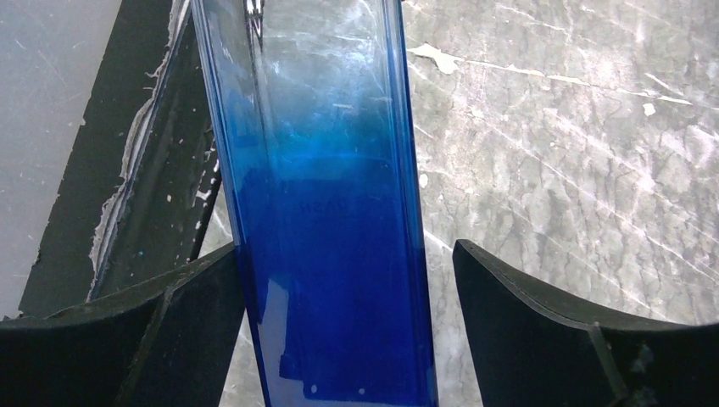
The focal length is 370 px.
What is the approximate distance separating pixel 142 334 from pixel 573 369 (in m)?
0.084

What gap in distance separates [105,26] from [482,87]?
0.284 m

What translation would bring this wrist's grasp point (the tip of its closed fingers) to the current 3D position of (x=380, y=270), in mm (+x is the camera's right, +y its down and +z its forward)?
(10, 2, -35)

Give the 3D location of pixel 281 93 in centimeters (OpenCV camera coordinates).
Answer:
(-2.5, -3.2, 10.8)

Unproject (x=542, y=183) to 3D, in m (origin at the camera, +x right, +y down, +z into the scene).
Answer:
(0.108, -0.011, 0.225)

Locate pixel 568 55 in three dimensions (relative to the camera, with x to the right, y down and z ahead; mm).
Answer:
(129, -93, 232)

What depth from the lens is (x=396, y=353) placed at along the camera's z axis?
0.117m

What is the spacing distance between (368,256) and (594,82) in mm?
204

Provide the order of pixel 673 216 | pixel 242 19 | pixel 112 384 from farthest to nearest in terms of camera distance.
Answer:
pixel 673 216
pixel 242 19
pixel 112 384

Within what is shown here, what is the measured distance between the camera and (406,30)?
24.9cm

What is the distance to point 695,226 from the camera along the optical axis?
21.0cm

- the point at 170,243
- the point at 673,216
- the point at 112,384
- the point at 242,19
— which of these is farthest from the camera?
the point at 170,243

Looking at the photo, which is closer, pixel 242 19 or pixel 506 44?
pixel 242 19

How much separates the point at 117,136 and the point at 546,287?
0.292 m

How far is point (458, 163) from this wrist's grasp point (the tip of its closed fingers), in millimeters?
114

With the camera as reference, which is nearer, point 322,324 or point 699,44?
point 322,324

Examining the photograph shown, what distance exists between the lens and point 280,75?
0.108 meters

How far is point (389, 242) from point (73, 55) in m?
0.312

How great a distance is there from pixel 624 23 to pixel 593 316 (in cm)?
24.0

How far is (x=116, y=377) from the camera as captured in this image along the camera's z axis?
7.0 cm

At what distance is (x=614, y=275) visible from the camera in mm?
213

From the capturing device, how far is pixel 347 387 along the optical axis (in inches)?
4.69

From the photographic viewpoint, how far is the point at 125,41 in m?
0.274

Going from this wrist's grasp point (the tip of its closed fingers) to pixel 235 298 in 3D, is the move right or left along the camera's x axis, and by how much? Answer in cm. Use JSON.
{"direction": "left", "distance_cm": 4.0}

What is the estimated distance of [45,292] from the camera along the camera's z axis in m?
0.257

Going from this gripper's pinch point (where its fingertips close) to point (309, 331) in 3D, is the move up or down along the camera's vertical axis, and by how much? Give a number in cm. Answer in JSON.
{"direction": "down", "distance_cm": 2.3}
